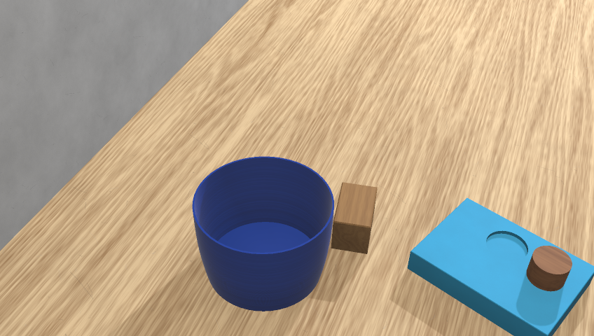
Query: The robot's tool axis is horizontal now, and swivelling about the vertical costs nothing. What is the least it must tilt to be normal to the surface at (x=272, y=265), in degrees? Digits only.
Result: 1
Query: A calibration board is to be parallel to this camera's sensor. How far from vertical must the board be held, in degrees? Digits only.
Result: 40
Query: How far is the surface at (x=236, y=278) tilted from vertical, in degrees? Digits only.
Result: 4
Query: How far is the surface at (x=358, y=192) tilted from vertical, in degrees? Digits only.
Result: 90
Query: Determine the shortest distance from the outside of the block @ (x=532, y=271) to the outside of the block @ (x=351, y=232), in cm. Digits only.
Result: 3.8
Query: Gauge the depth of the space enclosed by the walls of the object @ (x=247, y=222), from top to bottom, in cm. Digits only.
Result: 7.4
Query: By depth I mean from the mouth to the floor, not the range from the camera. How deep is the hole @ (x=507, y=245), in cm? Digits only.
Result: 0.4
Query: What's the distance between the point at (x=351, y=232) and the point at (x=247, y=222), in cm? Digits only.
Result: 10.0
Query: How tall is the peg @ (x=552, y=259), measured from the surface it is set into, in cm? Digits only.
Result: 2.1
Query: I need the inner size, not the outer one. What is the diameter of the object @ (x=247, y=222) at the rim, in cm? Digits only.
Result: 11.2
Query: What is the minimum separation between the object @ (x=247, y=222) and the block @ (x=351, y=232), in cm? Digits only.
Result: 0.7
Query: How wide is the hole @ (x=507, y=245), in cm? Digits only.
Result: 3.6
